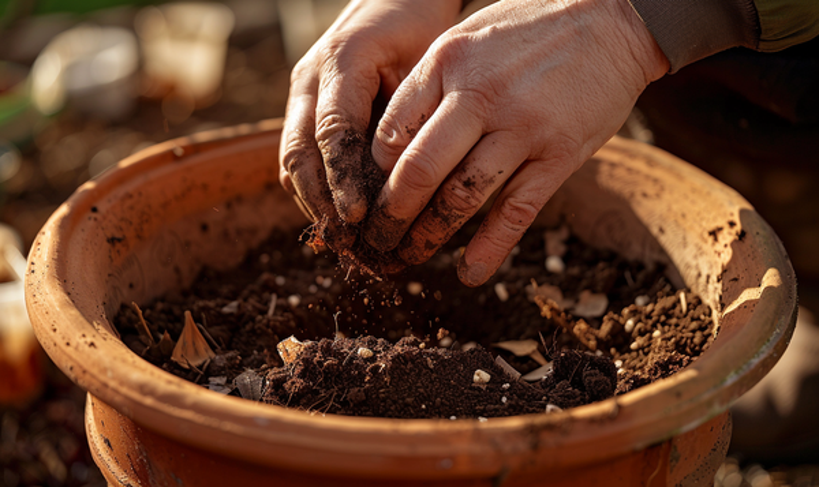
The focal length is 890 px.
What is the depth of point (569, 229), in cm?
62.8
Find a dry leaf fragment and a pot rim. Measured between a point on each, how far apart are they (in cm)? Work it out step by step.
Dry leaf fragment: pixel (191, 345), depth ≈ 51.0 cm
Pot rim: pixel (386, 435), depth ≈ 36.0 cm
Gap in the image plane ≈ 11.8 cm
Depth gap = 51.0 - 36.0 = 15.0 cm
Total distance = √(gap in the image plane² + depth gap²) = √(11.8² + 15.0²) = 19.1 cm
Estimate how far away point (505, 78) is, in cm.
43.3
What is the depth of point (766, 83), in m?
0.59
